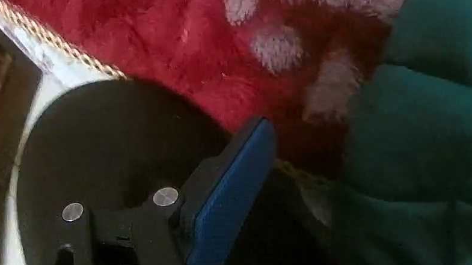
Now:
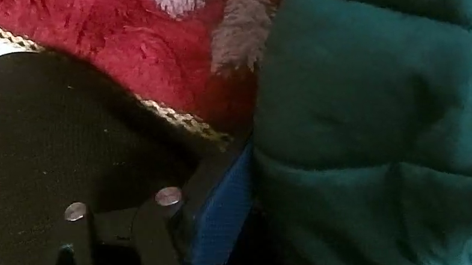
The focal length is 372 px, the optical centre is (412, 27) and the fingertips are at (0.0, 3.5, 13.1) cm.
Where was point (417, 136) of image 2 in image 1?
[471, 180]
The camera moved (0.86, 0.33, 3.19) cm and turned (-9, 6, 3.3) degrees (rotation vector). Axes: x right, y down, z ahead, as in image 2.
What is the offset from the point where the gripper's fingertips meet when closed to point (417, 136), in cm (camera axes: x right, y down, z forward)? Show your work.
Match in image 1: (471, 180)
Lens distortion: too large to triangulate
Estimated depth ≈ 9.8 cm
Right of the camera = (x − centre x) × depth / focal length = (417 − 412) × 9.8 / 372 = 0.1 cm
Down from the camera = (y − centre y) × depth / focal length = (136 − 27) × 9.8 / 372 = 2.9 cm
From the fingertips = (right, down, depth) − fingertips = (0.1, 2.9, 9.8) − (0.0, 3.5, 13.1) = (0.1, -0.6, -3.3) cm
Between the fingers? maybe
